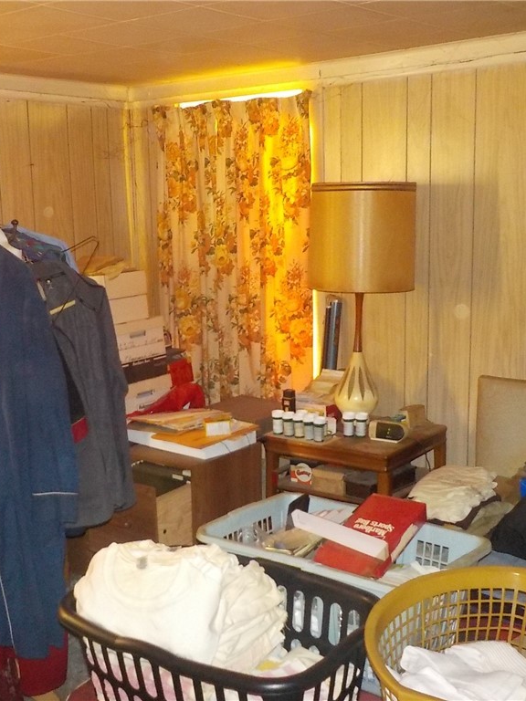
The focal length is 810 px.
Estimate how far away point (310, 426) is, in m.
3.129
